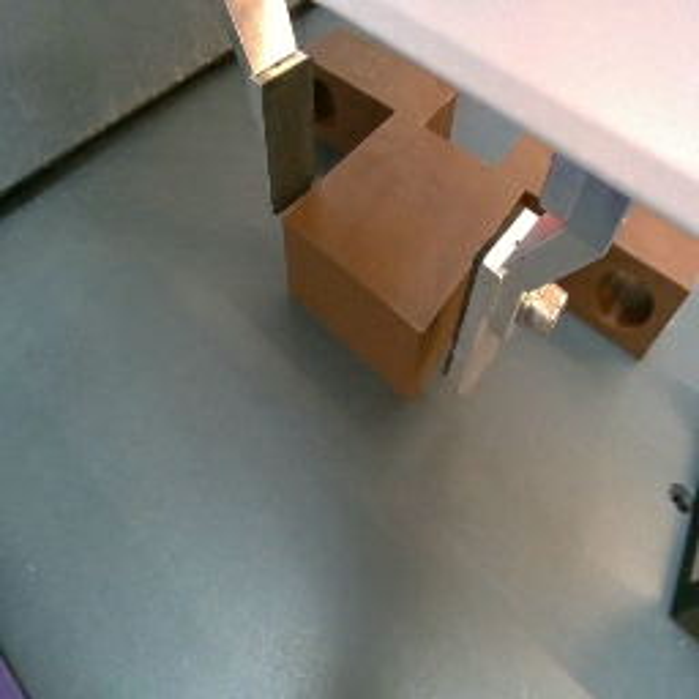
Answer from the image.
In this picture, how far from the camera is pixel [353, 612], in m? Pixel [353, 612] sits about 0.120 m away.
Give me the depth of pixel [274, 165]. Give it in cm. 15.9 cm.
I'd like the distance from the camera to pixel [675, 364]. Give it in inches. I'd say 6.4 in.
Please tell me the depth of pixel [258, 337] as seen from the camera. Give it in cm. Estimated at 16.4 cm.
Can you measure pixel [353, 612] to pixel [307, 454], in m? It's about 0.040 m.
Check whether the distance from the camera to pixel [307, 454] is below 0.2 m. yes
